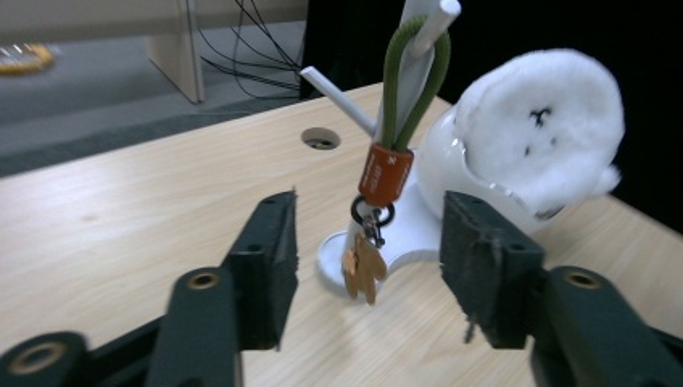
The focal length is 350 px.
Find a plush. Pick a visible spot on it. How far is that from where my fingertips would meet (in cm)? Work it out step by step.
Where the fingertips would meet: pixel (373, 213), depth ≈ 11.2 cm
Plush: pixel (538, 124), depth ≈ 27.5 cm
Ahead = object depth − fingertip depth = 27.5 − 11.2 = 16.3 cm
Right of the fingertips ≈ 14.7 cm
Down from the fingertips ≈ -6.0 cm
Total distance = √(ahead² + right² + down²) = √(16.3² + 14.7² + (-6.0)²) = 22.8 cm
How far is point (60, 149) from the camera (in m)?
1.226
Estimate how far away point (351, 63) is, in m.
1.349
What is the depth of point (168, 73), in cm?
165.7
